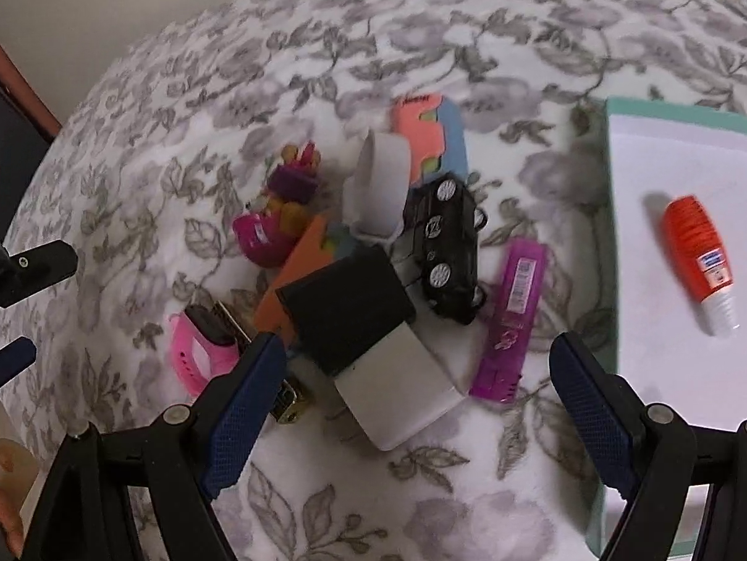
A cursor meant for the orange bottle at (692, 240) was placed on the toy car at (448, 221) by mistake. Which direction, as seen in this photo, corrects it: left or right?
right

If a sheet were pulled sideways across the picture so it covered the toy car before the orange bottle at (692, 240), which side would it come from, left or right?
left

